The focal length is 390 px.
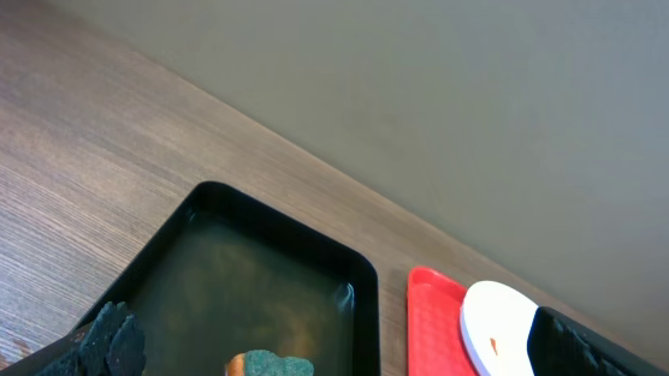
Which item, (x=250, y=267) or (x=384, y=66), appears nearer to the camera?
(x=250, y=267)

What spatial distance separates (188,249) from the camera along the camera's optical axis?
32.7cm

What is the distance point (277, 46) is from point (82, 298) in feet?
1.410

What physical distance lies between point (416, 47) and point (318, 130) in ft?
0.622

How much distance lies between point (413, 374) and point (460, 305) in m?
0.157

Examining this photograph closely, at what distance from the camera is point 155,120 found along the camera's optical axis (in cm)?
46.8

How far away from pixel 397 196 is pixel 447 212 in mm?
86

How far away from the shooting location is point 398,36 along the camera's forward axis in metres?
0.541

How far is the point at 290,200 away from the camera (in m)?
0.482

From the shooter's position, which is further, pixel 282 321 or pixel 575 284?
pixel 575 284

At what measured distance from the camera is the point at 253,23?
0.561 m

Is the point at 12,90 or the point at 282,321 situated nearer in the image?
the point at 282,321

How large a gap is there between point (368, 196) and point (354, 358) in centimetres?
32.1

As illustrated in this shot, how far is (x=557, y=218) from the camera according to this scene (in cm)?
62.2

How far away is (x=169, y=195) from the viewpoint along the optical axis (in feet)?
1.227

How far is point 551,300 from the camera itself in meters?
0.655

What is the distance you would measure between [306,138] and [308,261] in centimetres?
28.7

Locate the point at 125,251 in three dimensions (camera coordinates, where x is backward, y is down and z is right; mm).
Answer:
(-299, 49, -161)

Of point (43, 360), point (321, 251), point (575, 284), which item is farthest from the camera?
point (575, 284)

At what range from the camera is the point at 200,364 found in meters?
0.254

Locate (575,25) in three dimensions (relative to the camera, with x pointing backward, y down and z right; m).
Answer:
(-0.506, -0.212, 0.315)

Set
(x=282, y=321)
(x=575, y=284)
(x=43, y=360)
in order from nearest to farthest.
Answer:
(x=43, y=360) < (x=282, y=321) < (x=575, y=284)

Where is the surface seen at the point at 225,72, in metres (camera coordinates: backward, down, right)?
(-0.597, -0.176, -0.166)
